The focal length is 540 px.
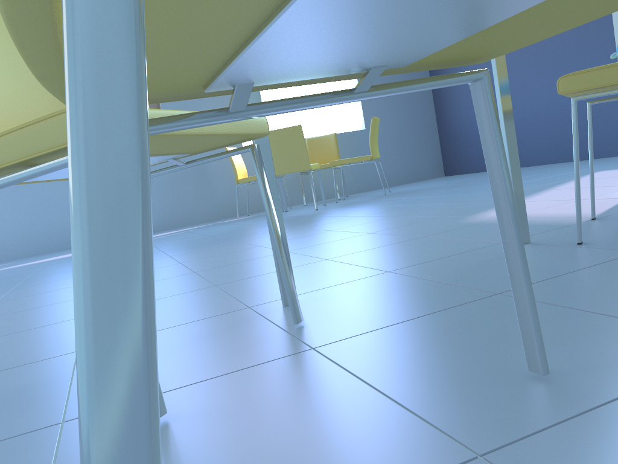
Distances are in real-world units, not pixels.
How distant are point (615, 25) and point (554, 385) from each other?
1740mm

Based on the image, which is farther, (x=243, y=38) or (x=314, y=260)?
(x=314, y=260)

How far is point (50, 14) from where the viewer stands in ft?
0.72

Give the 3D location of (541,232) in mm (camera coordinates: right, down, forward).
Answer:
(633, 2, 1460)

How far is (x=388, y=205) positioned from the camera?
344 cm

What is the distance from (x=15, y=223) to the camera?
16.3ft

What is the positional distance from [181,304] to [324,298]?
0.41m

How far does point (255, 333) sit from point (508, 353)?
1.48ft

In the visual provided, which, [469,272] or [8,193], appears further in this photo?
[8,193]

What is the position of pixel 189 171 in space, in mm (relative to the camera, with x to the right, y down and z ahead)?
(-1226, -617, 5503)

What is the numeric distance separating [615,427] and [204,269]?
1604 mm

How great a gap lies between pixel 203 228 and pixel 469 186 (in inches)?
86.3

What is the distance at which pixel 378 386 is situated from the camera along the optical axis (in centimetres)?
63

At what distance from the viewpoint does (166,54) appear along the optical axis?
0.29m

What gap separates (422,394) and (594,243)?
82 centimetres

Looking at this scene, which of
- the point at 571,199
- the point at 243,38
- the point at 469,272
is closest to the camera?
the point at 243,38

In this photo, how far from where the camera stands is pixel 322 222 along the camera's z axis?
3.08 meters

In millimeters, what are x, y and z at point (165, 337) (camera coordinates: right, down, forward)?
(-279, 205, 1040)

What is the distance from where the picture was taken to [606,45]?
4.26 meters

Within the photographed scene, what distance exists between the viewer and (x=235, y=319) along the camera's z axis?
109 cm

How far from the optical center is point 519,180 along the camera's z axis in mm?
1327

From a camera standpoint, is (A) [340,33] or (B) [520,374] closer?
(A) [340,33]

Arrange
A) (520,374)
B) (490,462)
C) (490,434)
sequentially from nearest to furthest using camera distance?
(490,462)
(490,434)
(520,374)
